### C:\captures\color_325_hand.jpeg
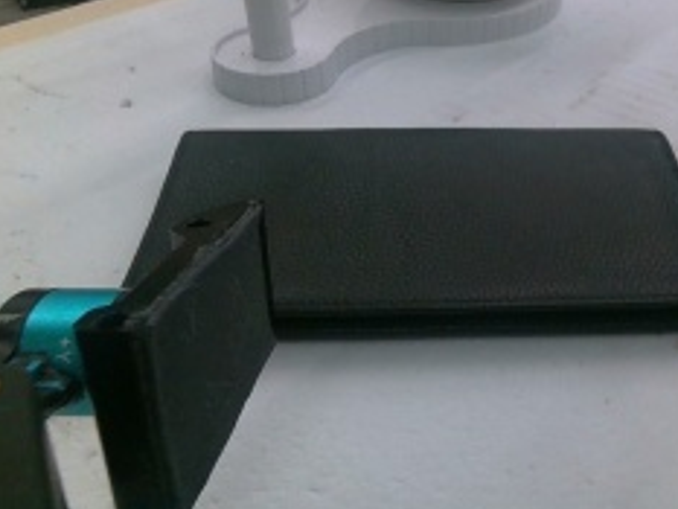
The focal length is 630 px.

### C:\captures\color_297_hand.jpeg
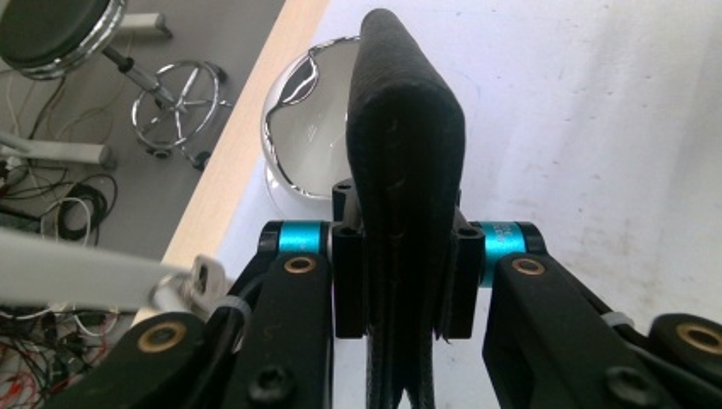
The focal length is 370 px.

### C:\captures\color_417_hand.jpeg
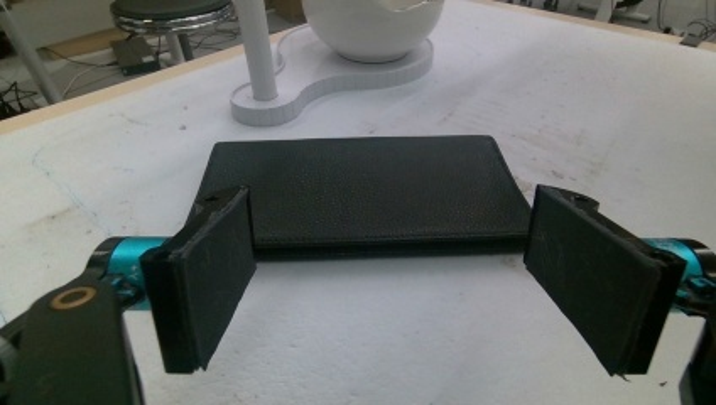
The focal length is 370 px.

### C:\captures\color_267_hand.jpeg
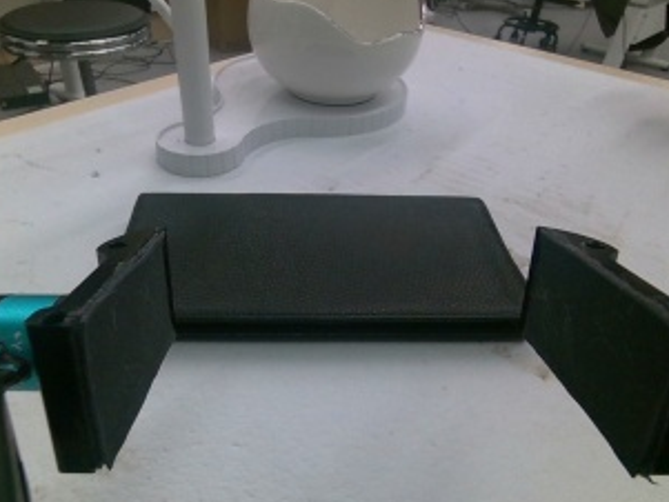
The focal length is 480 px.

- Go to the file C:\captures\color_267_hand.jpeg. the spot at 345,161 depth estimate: 0.344 m
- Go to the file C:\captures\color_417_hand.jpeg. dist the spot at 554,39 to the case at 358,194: 0.414 m
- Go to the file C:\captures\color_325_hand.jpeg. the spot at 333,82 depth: 0.315 m
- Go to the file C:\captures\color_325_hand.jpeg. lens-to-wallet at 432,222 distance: 0.210 m
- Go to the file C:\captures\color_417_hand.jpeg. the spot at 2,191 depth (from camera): 0.234 m
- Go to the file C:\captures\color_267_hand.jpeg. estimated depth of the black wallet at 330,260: 0.227 m
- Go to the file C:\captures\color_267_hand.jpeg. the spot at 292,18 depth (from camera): 0.328 m
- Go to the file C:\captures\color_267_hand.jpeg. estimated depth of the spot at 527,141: 0.398 m
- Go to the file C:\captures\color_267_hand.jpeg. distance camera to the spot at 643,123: 0.452 m
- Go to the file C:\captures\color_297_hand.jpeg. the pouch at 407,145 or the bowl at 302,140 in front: the pouch
